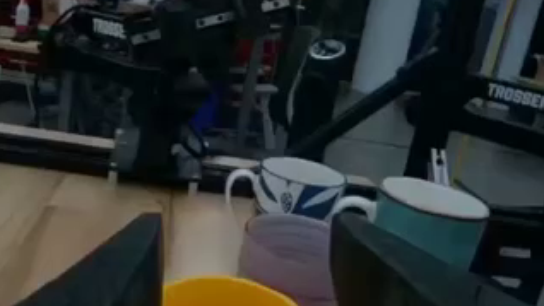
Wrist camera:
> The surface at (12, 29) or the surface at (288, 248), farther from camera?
The surface at (12, 29) lies farther out.
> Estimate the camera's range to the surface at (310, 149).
Maybe 74.9 cm.
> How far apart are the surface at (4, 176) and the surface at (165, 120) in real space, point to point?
That's roughly 21.6 cm.
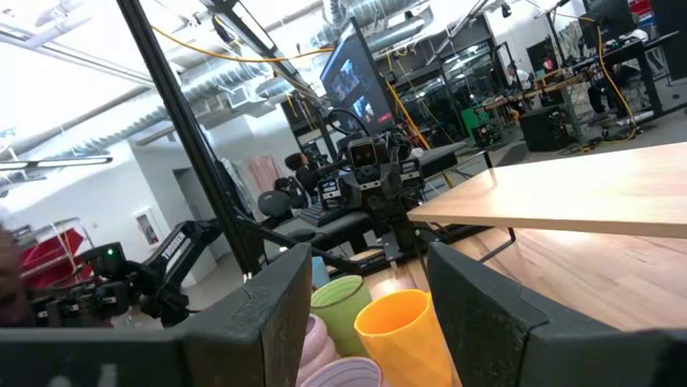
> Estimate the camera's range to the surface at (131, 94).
Maybe 397.6 cm.
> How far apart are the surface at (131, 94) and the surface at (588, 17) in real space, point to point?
That's roughly 521.5 cm.
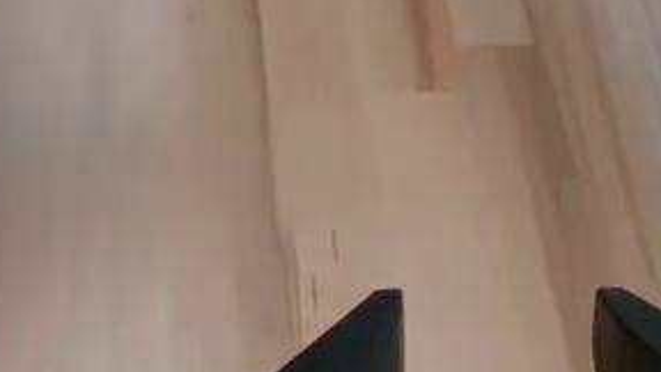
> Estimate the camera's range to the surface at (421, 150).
Maybe 33.7 cm.
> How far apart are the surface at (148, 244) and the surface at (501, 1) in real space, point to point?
That's roughly 21.3 cm.
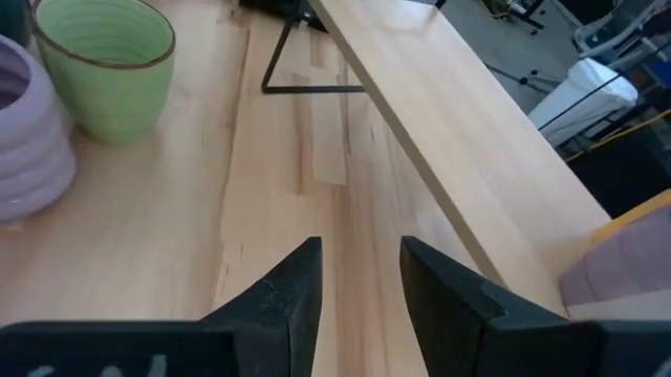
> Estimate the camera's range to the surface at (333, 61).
Maybe 53.4 cm.
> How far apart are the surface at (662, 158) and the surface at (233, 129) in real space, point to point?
That's roughly 218.1 cm.
